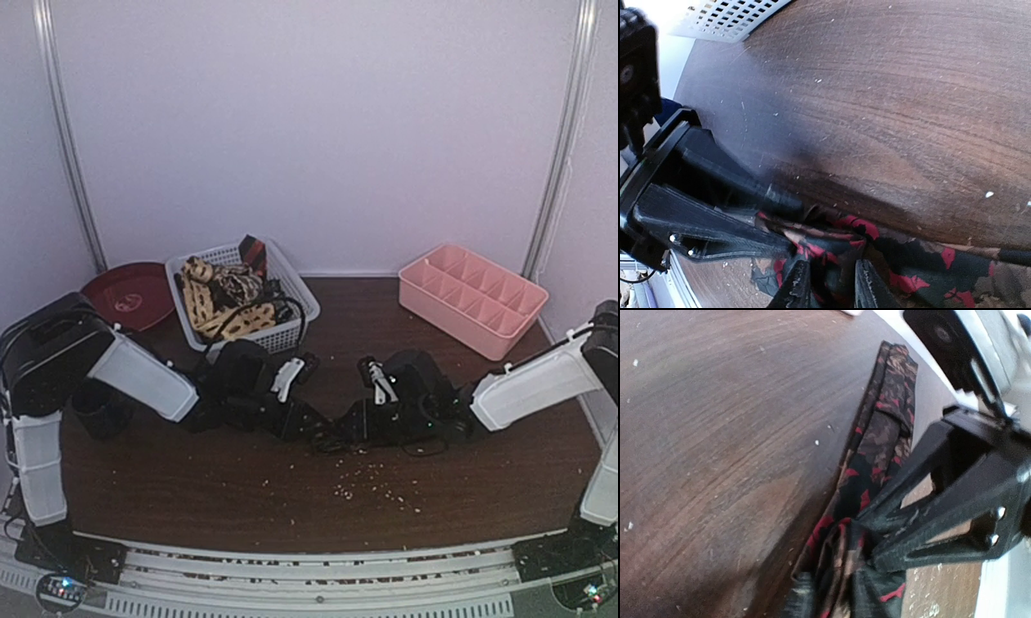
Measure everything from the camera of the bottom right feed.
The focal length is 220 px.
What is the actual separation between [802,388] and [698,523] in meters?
0.131

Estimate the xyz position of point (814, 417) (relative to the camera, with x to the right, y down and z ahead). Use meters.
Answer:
(-0.014, -0.041, 0.165)

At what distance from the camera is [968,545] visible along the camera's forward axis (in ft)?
0.321

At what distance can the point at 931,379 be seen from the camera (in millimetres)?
400

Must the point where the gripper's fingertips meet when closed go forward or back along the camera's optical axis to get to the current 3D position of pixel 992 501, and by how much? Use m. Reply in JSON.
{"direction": "back", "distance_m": 0.023}

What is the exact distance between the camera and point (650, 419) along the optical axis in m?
0.094

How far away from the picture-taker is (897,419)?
20.7 centimetres

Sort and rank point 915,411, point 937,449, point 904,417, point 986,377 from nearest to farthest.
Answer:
point 986,377
point 937,449
point 904,417
point 915,411

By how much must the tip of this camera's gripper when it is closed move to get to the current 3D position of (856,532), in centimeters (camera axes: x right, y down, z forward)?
(1.1, -2.2, 0.7)

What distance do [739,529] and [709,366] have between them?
11.9 cm

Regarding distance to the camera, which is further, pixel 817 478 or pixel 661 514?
pixel 817 478

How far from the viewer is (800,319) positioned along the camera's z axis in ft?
0.728

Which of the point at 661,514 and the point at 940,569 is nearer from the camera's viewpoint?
the point at 661,514

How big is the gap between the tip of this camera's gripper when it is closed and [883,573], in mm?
26

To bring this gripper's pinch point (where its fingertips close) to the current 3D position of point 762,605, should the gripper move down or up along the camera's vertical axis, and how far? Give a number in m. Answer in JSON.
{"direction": "down", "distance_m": 0.017}

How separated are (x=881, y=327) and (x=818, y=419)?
1.182 ft

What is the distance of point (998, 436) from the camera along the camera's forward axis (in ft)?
0.274

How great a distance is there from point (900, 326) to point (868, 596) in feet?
1.844

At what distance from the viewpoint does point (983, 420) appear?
0.324 ft

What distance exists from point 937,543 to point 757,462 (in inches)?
4.43

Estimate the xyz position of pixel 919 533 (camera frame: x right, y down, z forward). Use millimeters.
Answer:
(38, 27, 86)

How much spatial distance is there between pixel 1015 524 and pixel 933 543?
0.149ft

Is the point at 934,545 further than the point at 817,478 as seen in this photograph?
No

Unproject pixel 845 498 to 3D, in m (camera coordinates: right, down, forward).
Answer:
(0.009, 0.019, 0.141)

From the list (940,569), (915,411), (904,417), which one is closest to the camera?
(940,569)

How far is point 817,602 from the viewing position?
0.219 feet

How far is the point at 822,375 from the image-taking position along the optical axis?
0.637 feet
